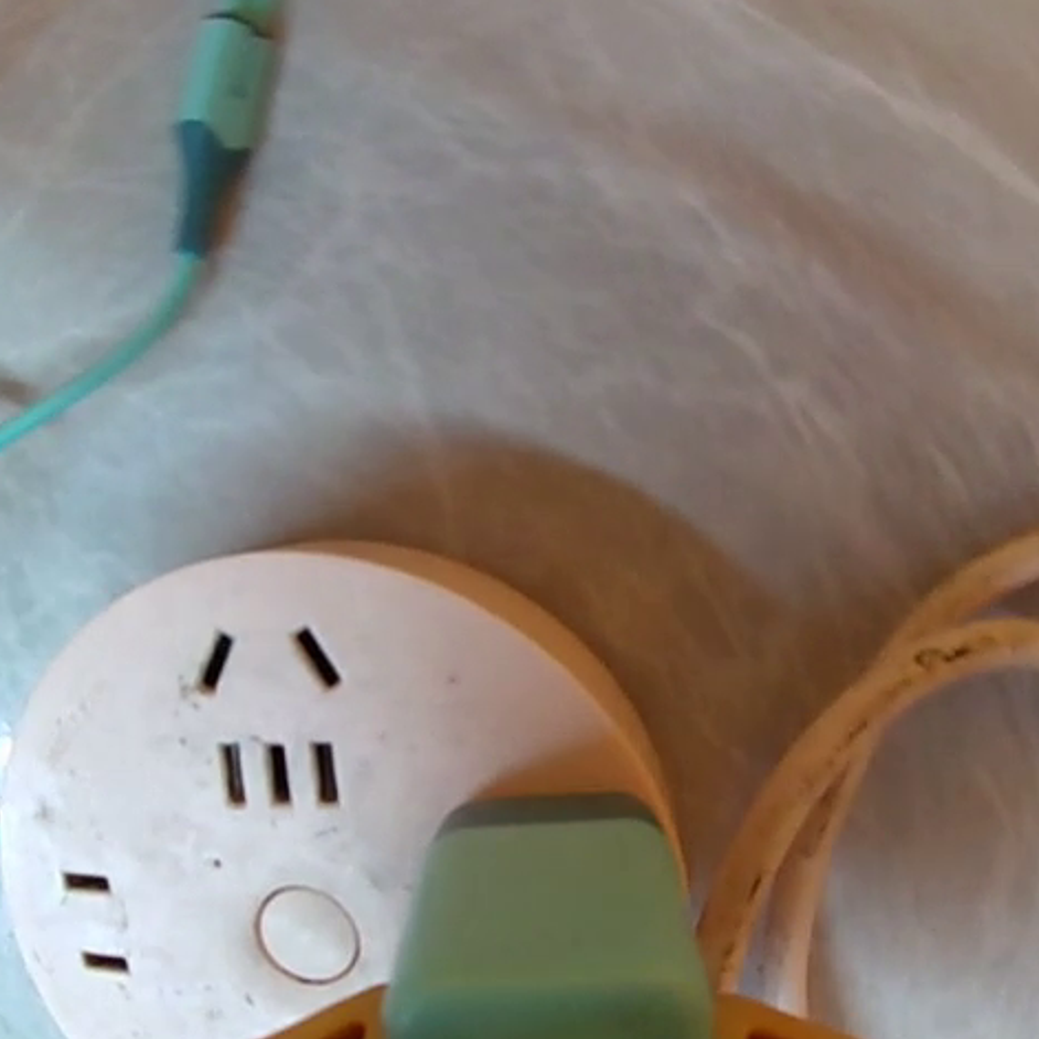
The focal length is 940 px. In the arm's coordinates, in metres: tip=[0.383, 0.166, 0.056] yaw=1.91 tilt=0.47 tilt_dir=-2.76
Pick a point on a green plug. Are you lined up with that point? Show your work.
Green plug: pixel (543, 945)
Spot straight below the gripper: (584, 853)
Gap right in the image ≈ -0.003 m
Gap up in the image ≈ 0.017 m (measured parallel to the ground, though from here the point appears below the landing spot)
Image right, in the arm's axes = (cos(yaw), sin(yaw)) = (cos(1.91), sin(1.91)) = (-0.333, 0.943)
Image up, in the arm's axes = (-sin(yaw), cos(yaw)) = (-0.943, -0.333)
Move = gap right × image right + gap up × image up = -0.003 × (-0.333, 0.943) + 0.017 × (-0.943, -0.333) = (-0.015, -0.008) m
Target = tip + move = (0.383, 0.166) + (-0.015, -0.008) = (0.368, 0.158) m
Length of the move = √((-0.015)² + (-0.008)²) = 0.017 m
Lined up (within 0.02 m)? 0.017 < 0.02, so yes
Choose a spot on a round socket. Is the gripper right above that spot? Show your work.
Round socket: pixel (223, 742)
Spot straight below the gripper: (584, 853)
Gap right in the image ≈ -0.044 m
Gap up in the image ≈ 0.024 m
Image right, in the arm's axes = (cos(yaw), sin(yaw)) = (cos(1.91), sin(1.91)) = (-0.333, 0.943)
Image up, in the arm's axes = (-sin(yaw), cos(yaw)) = (-0.943, -0.333)
Move = gap right × image right + gap up × image up = -0.044 × (-0.333, 0.943) + 0.024 × (-0.943, -0.333) = (-0.008, -0.049) m
Target = tip + move = (0.383, 0.166) + (-0.008, -0.049) = (0.375, 0.117) m
Length of the move = √((-0.008)² + (-0.049)²) = 0.050 m
Lined up (within 0.02 m)? 0.050 ≥ 0.02, so no
